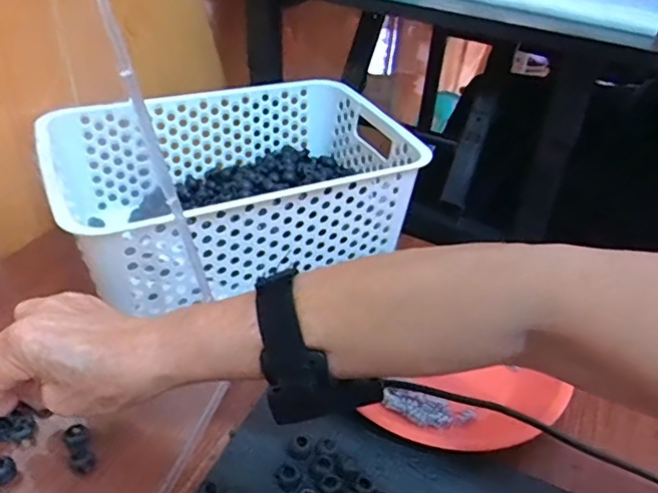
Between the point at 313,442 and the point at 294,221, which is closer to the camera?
the point at 313,442

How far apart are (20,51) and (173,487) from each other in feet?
1.219

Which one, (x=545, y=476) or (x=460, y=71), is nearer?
(x=545, y=476)

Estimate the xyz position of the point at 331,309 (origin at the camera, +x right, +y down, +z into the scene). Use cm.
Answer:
(0.1, 3.2, 28.9)

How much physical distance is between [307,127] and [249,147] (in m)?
0.070

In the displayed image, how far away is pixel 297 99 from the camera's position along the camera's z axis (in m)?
0.627

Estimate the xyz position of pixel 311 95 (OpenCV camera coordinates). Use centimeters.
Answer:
(-1.9, -16.5, 62.5)

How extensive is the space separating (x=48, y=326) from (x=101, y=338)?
2.9cm

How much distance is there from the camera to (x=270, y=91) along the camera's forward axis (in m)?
0.609

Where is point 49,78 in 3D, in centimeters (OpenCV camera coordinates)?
(-24.9, -14.9, 50.9)

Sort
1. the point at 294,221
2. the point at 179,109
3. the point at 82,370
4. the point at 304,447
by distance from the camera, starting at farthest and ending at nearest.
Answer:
the point at 179,109, the point at 294,221, the point at 304,447, the point at 82,370

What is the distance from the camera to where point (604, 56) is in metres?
0.502

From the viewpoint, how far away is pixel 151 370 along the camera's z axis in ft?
1.012

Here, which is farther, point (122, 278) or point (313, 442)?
point (122, 278)

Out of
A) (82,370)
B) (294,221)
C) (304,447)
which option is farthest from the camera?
(294,221)

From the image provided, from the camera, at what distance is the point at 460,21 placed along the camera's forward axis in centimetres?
54.3

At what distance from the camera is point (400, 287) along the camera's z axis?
0.280m

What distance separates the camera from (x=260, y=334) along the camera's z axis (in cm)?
29.9

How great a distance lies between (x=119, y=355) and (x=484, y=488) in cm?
24.1

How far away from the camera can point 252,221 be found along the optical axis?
1.480 ft

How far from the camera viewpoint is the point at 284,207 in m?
0.456

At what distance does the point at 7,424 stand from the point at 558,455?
1.219 feet

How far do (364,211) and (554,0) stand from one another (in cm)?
28.1
